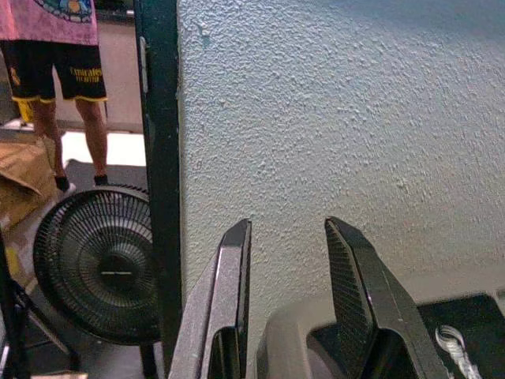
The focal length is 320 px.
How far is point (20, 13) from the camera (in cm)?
107.5
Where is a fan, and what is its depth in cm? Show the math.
Location: (99, 264)
Edges: (87, 190), (101, 337)
Span in pixels = √((101 - 87)² + (337 - 190)²) = 148 px
Real span ≈ 29.5 cm
Distance = focal length × real span / span in pixels = 320 × 29.5 / 148 = 63.8 cm
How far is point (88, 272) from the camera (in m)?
0.612
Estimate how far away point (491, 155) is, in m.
0.266
